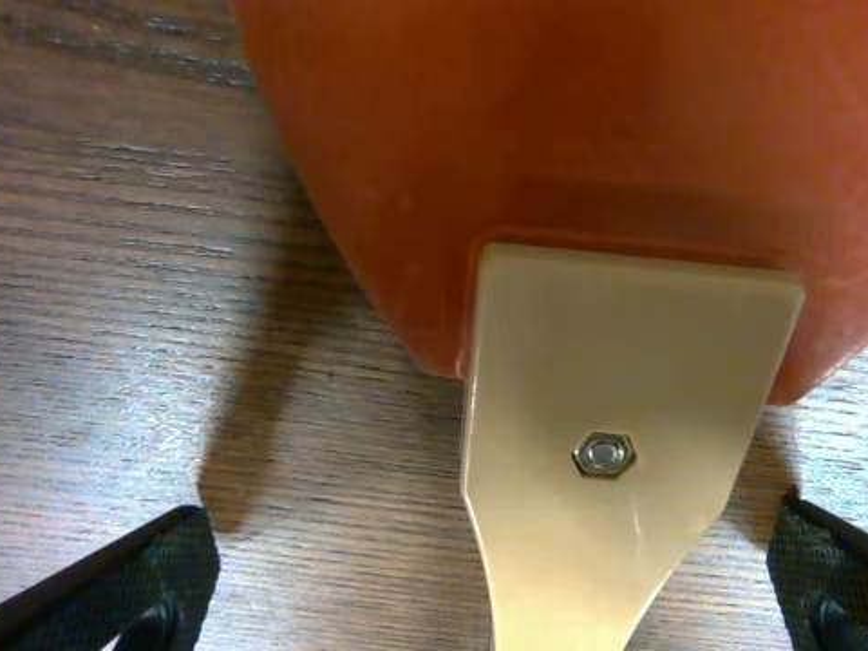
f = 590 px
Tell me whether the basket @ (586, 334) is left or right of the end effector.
not found
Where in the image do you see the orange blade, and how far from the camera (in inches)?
(641, 127), 2.3 inches
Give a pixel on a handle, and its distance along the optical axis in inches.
(613, 472), 2.8 inches
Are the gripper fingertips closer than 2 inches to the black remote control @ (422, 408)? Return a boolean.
black remote control not visible
